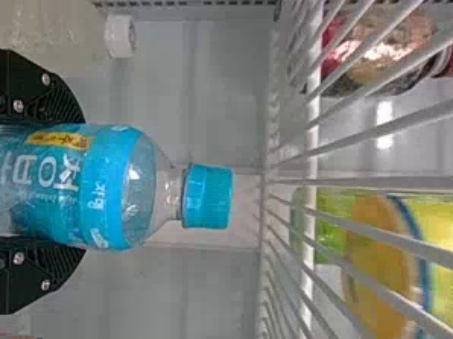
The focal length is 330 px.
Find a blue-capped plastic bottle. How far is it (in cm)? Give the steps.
Location: (78, 184)
Opposite edges: (74, 245), (75, 124)
Size in pixels = sqrt((75 - 74)**2 + (245 - 124)**2) = 121 px
Real size ~ 5.6 cm
Distance from the camera = focal length * real size / size in pixels = 330 * 5.6 / 121 = 15.3 cm
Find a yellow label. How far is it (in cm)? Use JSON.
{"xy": [73, 140], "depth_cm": 14.8}
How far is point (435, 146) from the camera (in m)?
0.376
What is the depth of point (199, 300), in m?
0.394
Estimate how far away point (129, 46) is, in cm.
25.0
